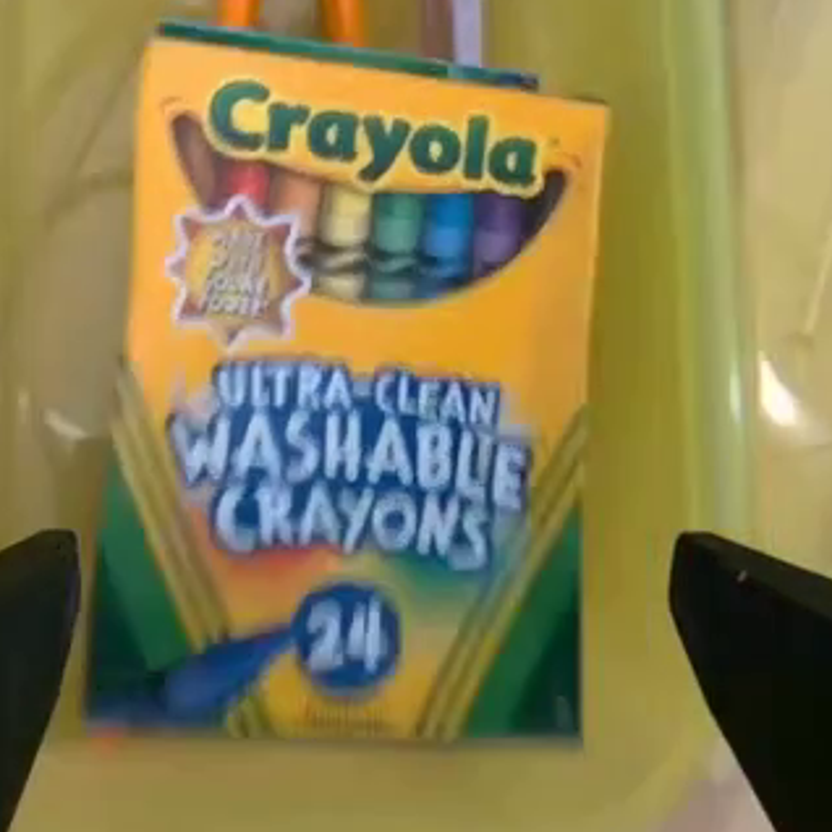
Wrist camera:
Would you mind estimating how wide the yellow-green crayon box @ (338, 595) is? around 7.0 cm
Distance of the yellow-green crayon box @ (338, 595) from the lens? around 12.1 cm
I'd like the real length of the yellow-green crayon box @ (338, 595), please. around 10.0 cm
